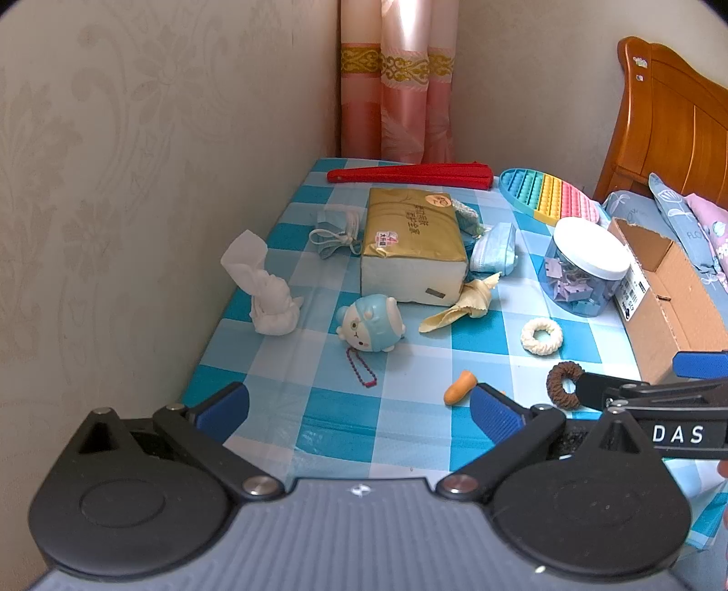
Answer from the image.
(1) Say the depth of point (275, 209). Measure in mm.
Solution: ~424 mm
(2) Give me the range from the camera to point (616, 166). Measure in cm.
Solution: ~86.9 cm
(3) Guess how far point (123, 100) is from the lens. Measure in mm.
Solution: ~134 mm
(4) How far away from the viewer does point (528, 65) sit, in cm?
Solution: ~85.5 cm
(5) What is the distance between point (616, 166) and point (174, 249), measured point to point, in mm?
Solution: ~1303 mm
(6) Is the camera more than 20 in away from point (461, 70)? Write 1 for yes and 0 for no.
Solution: 1
